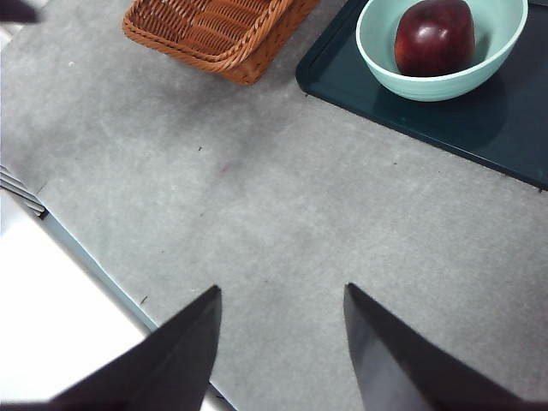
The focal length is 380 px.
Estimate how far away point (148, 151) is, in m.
0.42
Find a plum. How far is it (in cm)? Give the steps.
Location: (434, 36)
Endpoints: (396, 38), (473, 38)
Size in the image = 473 - 396 = 77 px
Physical size: about 5.7 cm
Distance from the camera = focal length * physical size / size in the image = 380 * 5.7 / 77 = 28.1 cm
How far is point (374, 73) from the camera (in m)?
0.30
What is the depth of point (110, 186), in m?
0.42
